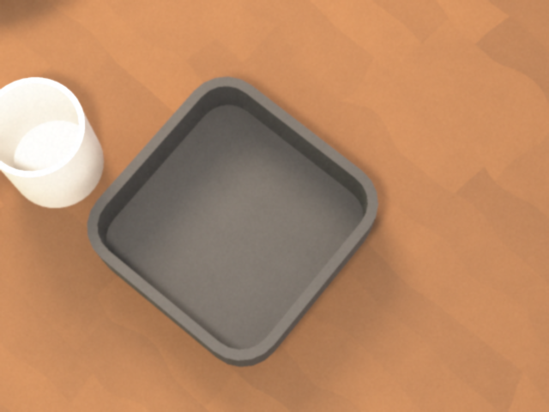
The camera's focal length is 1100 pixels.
**Question:** Compute the depth of the tray located at (233,220) in camera coordinates. Answer in inches. Number only.
**Answer:** 31.1

**Question:** Quick sanity check: pixel (210,331) more than 20 inches out from the camera? Return a boolean.
**Answer:** true

**Question:** Give me the range from the camera to pixel (213,196). Answer in inches. Number only.
**Answer:** 31.3

